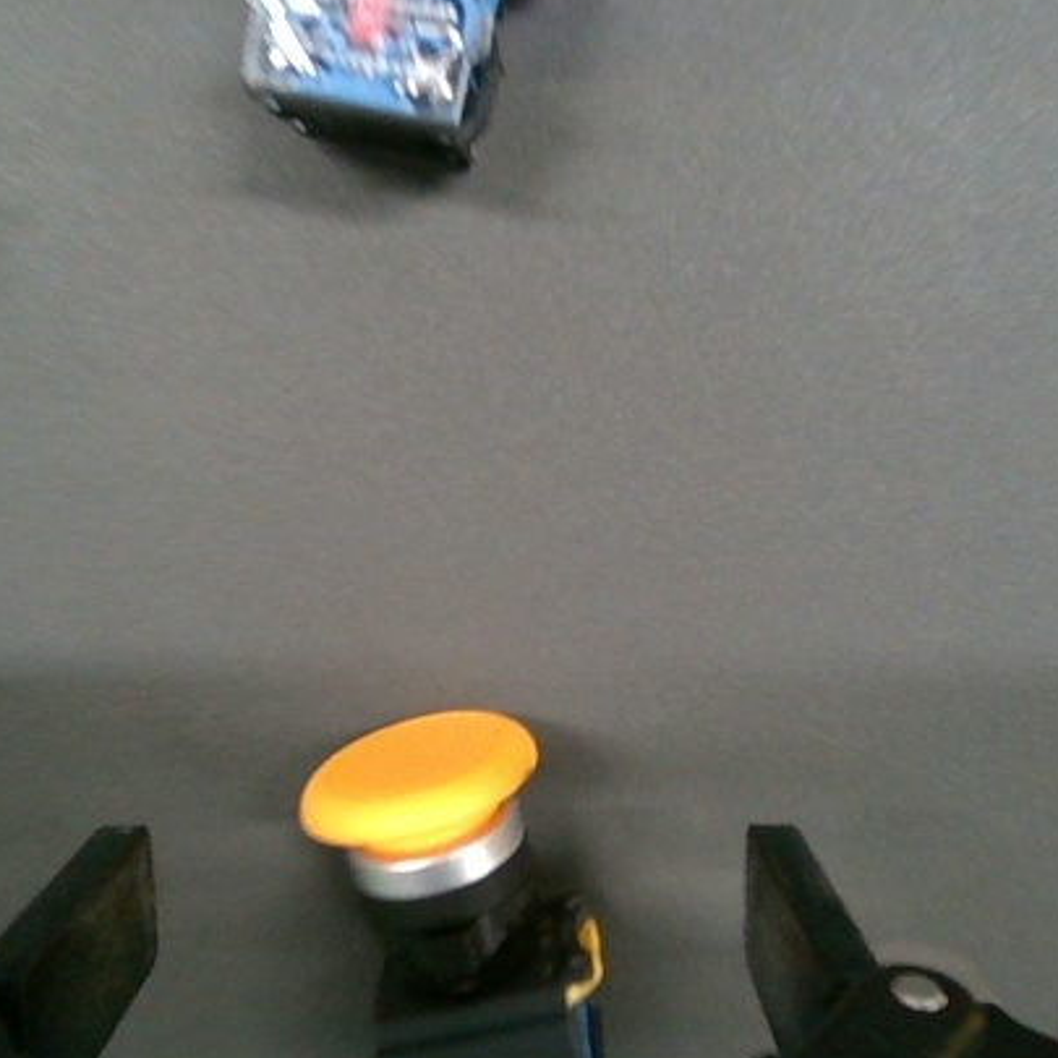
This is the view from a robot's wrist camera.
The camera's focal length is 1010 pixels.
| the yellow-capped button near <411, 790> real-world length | 4cm |
